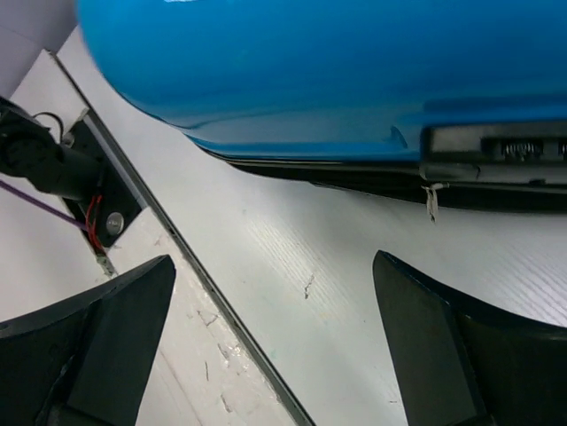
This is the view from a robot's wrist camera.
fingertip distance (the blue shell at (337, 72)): 8 centimetres
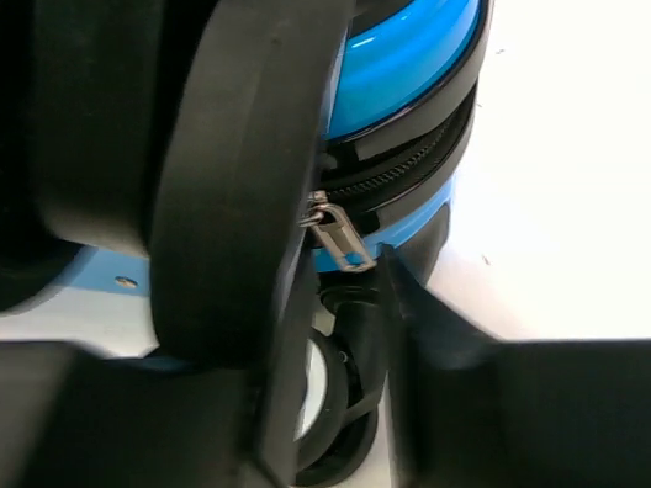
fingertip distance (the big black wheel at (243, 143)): 9 centimetres
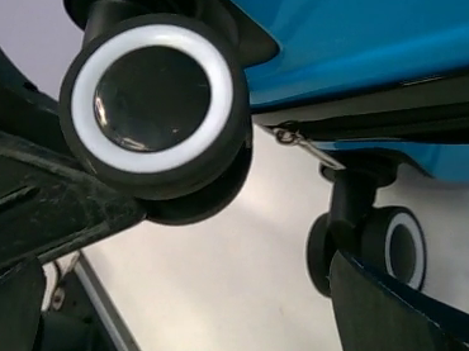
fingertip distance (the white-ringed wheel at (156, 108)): 5 centimetres
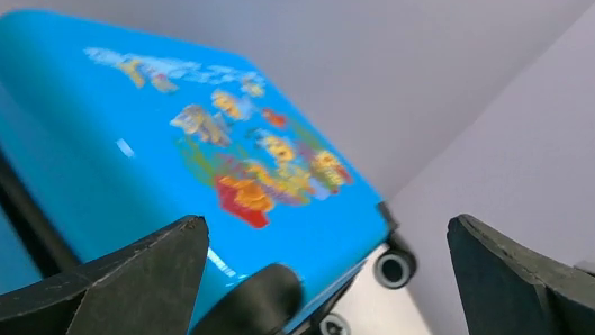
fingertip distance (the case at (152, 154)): 26 centimetres
